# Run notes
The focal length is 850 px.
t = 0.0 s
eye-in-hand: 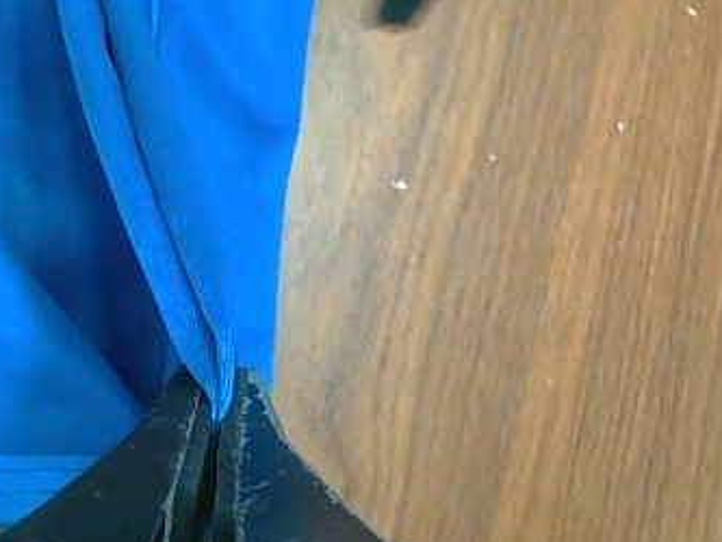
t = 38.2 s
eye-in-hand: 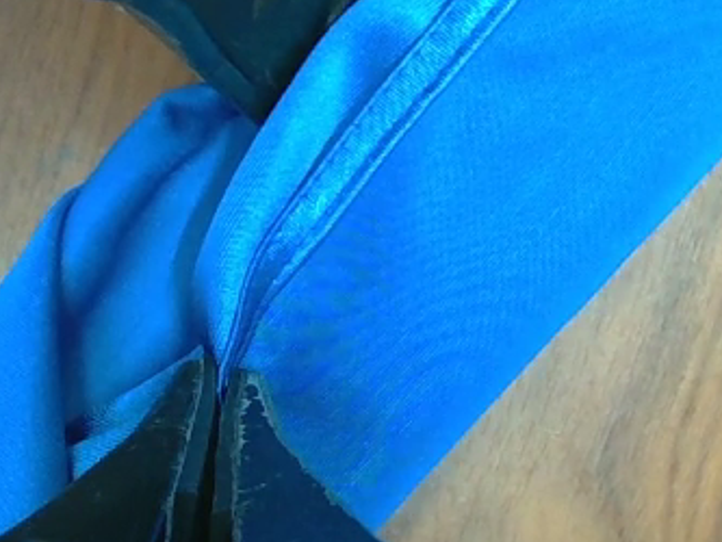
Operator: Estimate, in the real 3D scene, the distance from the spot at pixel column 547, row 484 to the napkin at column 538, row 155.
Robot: Approx. 6.6 cm
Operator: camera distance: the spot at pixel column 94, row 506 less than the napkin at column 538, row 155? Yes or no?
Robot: Yes
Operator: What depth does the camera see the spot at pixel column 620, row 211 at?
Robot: Approx. 15.6 cm
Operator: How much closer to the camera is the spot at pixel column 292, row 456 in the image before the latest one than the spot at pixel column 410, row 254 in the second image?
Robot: 4.6 cm
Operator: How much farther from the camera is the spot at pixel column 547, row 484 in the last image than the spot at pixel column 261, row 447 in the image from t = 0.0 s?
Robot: 6.9 cm
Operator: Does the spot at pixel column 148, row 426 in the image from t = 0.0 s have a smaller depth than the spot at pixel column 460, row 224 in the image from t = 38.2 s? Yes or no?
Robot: Yes
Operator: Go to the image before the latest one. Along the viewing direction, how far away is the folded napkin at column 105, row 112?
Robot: Approx. 16.6 cm
